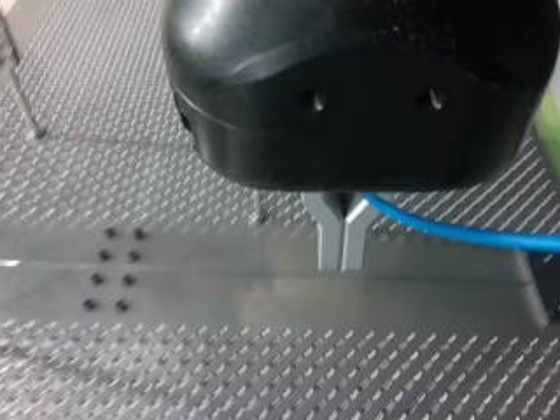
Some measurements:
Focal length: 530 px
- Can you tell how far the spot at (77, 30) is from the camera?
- The estimated depth of the spot at (77, 30) from the camera is 842 millimetres.
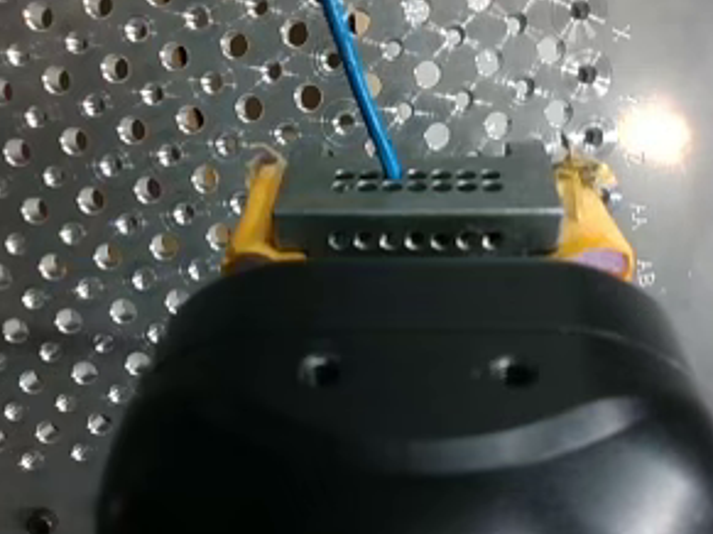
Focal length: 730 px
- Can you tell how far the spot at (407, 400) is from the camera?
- The estimated depth of the spot at (407, 400) from the camera is 74 millimetres.
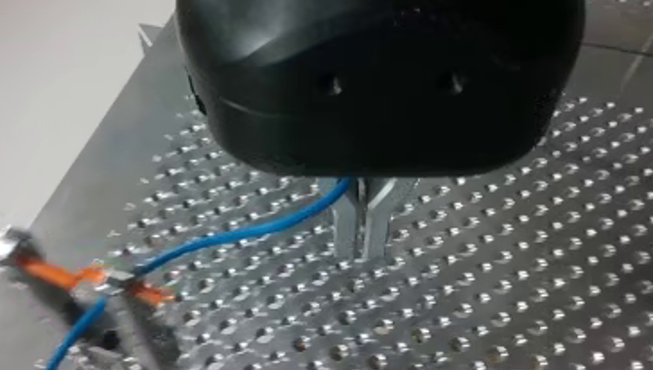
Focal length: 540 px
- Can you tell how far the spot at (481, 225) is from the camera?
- The estimated depth of the spot at (481, 225) from the camera is 331 millimetres.
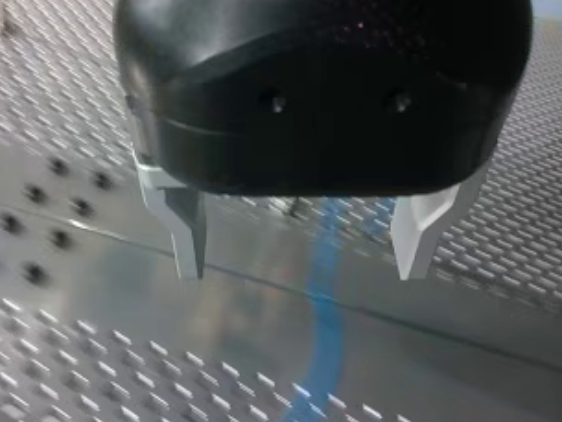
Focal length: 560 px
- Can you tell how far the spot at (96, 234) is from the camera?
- The estimated depth of the spot at (96, 234) from the camera is 338 millimetres.
